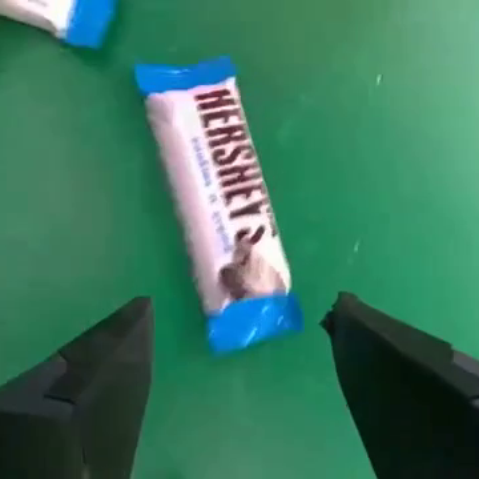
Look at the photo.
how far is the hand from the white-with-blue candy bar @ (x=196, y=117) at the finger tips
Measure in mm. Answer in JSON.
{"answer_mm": 61}
